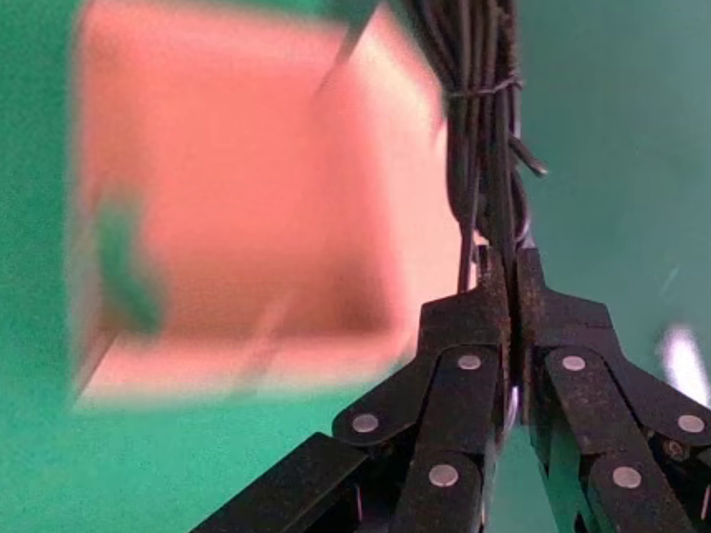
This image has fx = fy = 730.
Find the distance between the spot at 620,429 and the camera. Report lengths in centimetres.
The camera is 9.6 centimetres from the spot at 620,429.
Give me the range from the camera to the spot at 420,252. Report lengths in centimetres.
The camera is 52.3 centimetres from the spot at 420,252.
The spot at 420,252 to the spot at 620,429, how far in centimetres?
The distance is about 42.8 centimetres.
